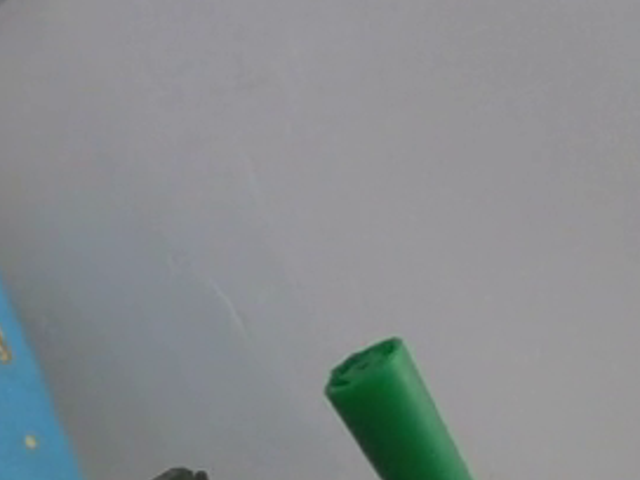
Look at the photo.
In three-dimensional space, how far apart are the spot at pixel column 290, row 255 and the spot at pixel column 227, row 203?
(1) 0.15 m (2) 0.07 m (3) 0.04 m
2
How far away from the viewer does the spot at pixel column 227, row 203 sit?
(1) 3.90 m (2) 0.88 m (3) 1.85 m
2
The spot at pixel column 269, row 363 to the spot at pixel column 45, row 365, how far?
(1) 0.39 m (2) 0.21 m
2
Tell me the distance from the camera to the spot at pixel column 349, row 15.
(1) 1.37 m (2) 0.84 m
2
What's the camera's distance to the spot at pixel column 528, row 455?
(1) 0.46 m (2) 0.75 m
2
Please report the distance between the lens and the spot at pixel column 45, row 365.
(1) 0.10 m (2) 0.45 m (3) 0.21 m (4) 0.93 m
4
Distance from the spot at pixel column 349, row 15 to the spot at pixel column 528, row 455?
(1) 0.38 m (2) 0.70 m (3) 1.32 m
1
